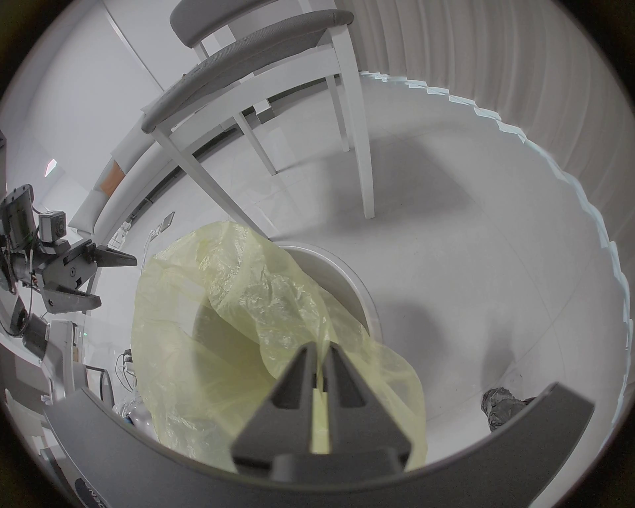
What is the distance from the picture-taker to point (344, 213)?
1.627 feet

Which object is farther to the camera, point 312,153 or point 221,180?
point 221,180

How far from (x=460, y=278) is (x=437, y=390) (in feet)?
0.804

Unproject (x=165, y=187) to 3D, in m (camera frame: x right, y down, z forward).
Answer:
(-1.631, -0.723, 1.391)

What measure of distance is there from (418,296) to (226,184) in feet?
3.288

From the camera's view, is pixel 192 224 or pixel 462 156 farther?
pixel 192 224

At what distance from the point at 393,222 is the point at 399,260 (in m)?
0.111

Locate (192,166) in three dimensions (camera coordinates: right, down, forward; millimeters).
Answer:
(-252, -176, 276)

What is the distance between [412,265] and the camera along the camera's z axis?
36.9 centimetres

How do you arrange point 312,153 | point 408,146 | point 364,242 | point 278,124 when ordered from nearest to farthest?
1. point 364,242
2. point 408,146
3. point 312,153
4. point 278,124

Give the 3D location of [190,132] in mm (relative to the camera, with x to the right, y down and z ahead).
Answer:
(-219, -210, 213)

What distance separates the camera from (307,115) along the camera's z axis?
0.975 m

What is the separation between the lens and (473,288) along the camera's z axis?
11.74 inches

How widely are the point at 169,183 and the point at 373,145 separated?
1.986m

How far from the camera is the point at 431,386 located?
0.247 metres

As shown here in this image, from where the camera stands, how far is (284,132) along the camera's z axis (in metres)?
0.936

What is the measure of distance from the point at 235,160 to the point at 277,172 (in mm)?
497

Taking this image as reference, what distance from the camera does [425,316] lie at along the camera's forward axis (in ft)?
1.027

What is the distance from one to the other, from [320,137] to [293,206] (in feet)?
1.536

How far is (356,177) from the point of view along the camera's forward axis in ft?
1.798

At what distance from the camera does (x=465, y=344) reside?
0.259 m

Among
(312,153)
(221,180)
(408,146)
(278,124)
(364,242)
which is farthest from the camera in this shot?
(278,124)

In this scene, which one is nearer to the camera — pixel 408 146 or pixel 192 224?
pixel 408 146
